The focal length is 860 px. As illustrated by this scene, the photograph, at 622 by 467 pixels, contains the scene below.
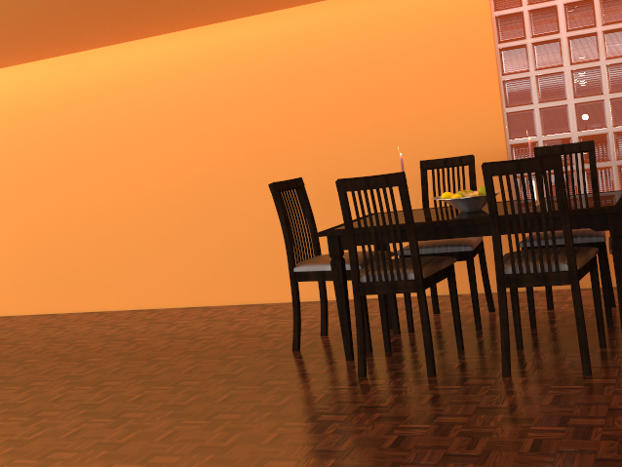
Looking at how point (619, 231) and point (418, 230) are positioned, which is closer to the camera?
point (619, 231)

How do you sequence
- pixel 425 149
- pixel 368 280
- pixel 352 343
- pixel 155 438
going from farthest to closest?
pixel 425 149
pixel 352 343
pixel 368 280
pixel 155 438

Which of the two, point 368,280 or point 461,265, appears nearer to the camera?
point 368,280

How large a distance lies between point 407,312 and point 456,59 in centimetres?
153

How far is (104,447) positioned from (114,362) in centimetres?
138

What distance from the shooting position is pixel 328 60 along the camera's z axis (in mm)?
5104

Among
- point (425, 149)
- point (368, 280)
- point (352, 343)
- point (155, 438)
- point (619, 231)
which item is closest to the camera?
point (155, 438)

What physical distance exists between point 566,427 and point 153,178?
3677 mm

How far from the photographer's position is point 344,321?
148 inches

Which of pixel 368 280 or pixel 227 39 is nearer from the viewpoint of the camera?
pixel 368 280

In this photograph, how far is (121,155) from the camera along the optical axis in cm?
578

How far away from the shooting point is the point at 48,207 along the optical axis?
20.0 ft

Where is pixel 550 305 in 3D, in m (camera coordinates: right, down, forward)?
(1.17, 0.35, 4.28)

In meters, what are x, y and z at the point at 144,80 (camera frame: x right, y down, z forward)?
(-1.09, -1.01, 5.63)

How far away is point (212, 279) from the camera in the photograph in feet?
18.5

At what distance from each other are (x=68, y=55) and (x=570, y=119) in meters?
3.33

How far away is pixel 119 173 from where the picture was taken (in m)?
5.80

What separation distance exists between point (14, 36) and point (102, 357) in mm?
1735

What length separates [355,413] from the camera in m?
3.03

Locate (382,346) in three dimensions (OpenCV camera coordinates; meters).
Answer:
(0.33, 0.51, 3.97)

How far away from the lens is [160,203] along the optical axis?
225 inches

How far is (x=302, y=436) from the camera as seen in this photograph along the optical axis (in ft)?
9.41

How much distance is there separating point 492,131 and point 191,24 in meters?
1.79
